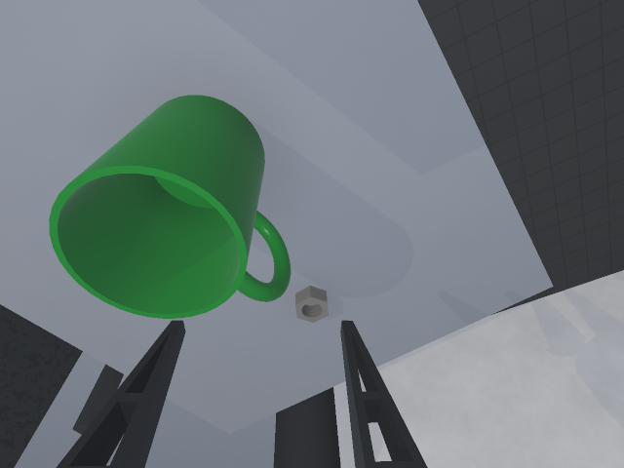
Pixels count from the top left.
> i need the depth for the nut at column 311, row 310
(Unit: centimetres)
approximately 30.2 centimetres
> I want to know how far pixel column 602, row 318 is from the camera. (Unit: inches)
approximately 21.8 inches
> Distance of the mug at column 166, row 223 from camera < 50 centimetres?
yes
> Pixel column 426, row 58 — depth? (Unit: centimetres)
approximately 20.2 centimetres
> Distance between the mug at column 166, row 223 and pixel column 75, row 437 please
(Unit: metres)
approximately 2.351 metres
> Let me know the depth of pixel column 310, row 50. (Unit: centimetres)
approximately 19.7 centimetres
